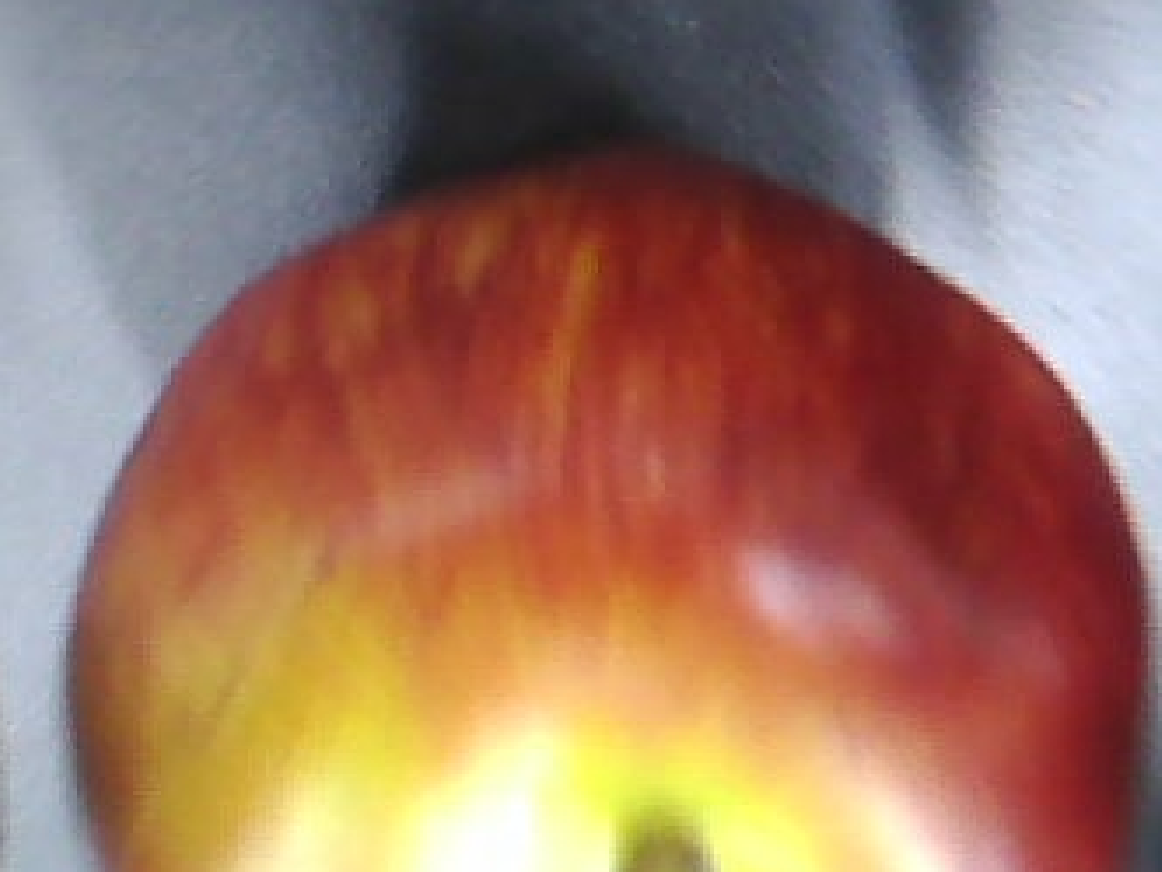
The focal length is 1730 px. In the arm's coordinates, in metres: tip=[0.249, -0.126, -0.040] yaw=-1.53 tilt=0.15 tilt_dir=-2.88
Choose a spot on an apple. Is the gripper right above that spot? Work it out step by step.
Apple: at (614, 618)
Where the gripper would land: (601, 741)
Offset right in the picture ≈ -0.001 m
Offset up in the picture ≈ 0.028 m
Picture right, in the arm's axes = (cos(yaw), sin(yaw)) = (cos(-1.53), sin(-1.53)) = (0.041, -0.999)
Picture up, in the arm's axes = (-sin(yaw), cos(yaw)) = (0.999, 0.041)
Move = offset right × picture right + offset up × picture up = -0.001 × (0.041, -0.999) + 0.028 × (0.999, 0.041) = (0.028, 0.002) m
New position = tip + move = (0.249, -0.126) + (0.028, 0.002) = (0.277, -0.124) m
Length of the move = √(0.028² + 0.002²) = 0.028 m
Lined up (within 0.02 m)? 0.028 ≥ 0.02, so no
